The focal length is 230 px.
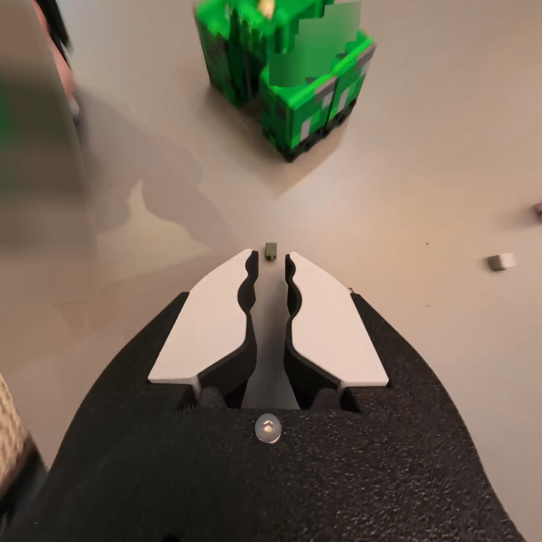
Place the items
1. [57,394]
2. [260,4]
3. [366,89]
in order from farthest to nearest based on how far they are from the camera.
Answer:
[366,89] → [57,394] → [260,4]

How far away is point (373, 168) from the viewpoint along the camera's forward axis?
0.573 feet

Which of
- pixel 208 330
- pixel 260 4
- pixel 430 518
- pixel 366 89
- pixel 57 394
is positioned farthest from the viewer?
pixel 366 89

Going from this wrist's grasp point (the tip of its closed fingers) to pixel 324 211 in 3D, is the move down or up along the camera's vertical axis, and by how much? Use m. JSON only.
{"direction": "up", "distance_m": 0.035}

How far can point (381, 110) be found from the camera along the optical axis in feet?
0.597

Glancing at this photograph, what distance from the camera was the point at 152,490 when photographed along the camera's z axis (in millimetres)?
41

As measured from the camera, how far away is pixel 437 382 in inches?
2.46

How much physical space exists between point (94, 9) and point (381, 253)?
319 mm

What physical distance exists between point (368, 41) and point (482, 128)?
4.72 inches

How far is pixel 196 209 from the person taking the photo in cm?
17.0

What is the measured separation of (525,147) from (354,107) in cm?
13.5

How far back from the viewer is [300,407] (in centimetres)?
15.0

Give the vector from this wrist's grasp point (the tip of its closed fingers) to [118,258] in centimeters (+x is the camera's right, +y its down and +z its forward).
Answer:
(-11.1, 0.1, 2.2)

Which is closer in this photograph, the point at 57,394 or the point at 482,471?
the point at 482,471

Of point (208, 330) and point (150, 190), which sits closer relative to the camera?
point (208, 330)

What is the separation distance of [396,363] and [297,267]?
0.057 meters

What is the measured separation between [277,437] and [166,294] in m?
0.136

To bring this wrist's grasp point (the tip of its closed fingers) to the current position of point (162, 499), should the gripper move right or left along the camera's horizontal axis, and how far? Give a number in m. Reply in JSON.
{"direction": "left", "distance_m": 0.019}

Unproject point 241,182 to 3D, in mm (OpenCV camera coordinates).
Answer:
(-22, -68, 174)

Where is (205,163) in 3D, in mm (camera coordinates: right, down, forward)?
(-51, -84, 176)

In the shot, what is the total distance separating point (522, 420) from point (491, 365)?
37 millimetres

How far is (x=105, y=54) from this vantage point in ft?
0.627

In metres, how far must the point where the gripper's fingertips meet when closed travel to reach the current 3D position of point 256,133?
0.106

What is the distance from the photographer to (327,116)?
0.159 m

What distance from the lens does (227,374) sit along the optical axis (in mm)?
68

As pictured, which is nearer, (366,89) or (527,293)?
(527,293)

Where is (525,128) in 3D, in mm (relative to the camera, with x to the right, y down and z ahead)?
(200, -112, 179)
